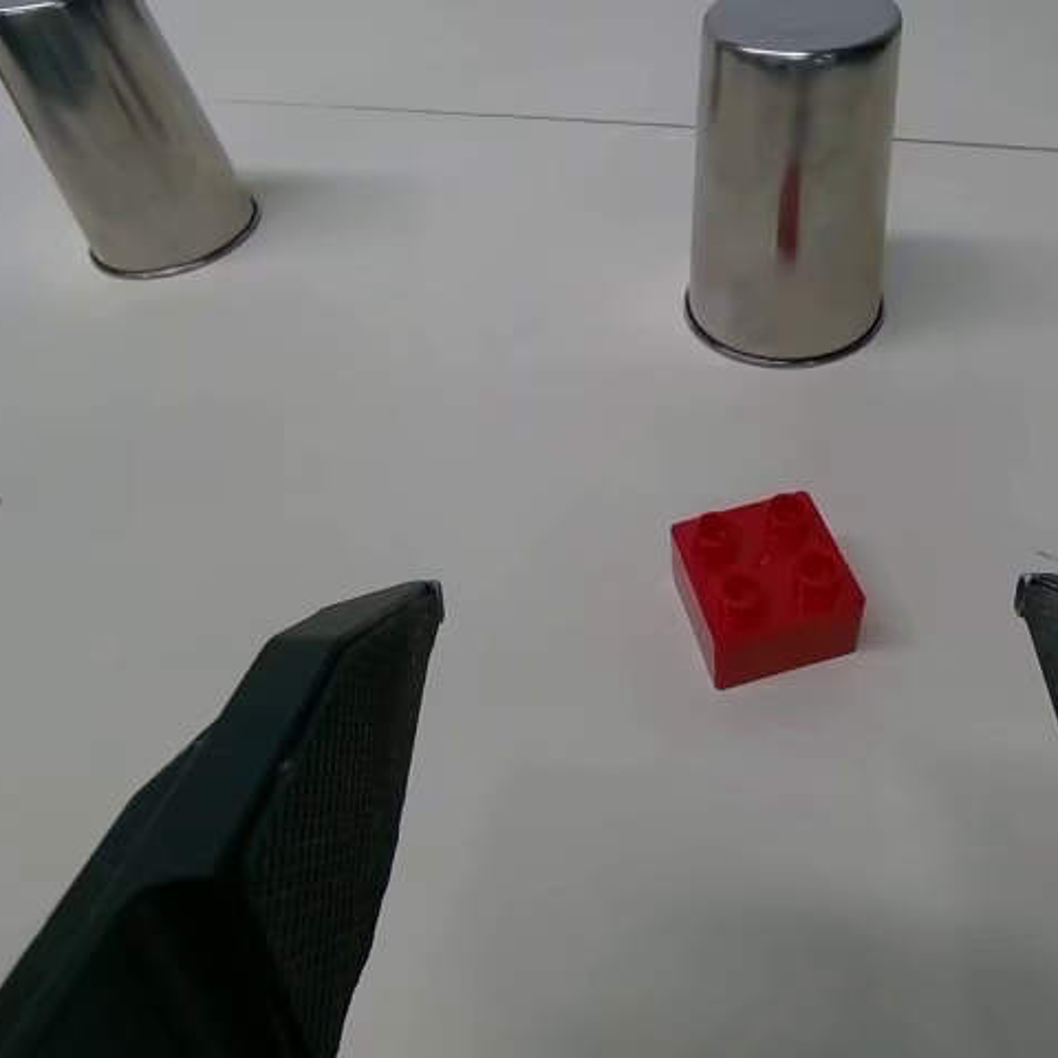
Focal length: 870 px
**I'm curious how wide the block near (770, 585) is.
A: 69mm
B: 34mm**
B

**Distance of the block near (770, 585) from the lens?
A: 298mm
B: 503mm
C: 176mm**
C

